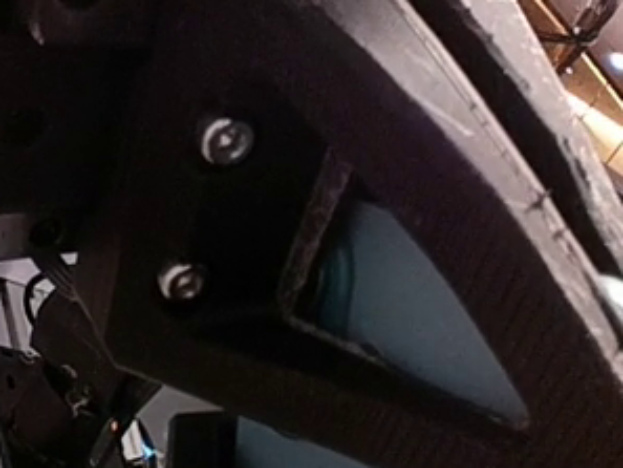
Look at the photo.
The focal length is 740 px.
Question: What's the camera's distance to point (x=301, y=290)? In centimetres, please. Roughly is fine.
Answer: The range from the camera to point (x=301, y=290) is 10cm.

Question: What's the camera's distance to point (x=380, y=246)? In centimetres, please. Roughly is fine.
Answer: The range from the camera to point (x=380, y=246) is 9cm.

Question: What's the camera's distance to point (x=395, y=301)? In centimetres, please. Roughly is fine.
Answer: The range from the camera to point (x=395, y=301) is 9cm.

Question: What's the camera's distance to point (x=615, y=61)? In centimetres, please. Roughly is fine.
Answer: The range from the camera to point (x=615, y=61) is 459cm.

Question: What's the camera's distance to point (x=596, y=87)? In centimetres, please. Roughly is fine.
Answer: The range from the camera to point (x=596, y=87) is 471cm.

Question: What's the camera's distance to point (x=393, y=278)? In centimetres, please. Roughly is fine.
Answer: The range from the camera to point (x=393, y=278) is 9cm.

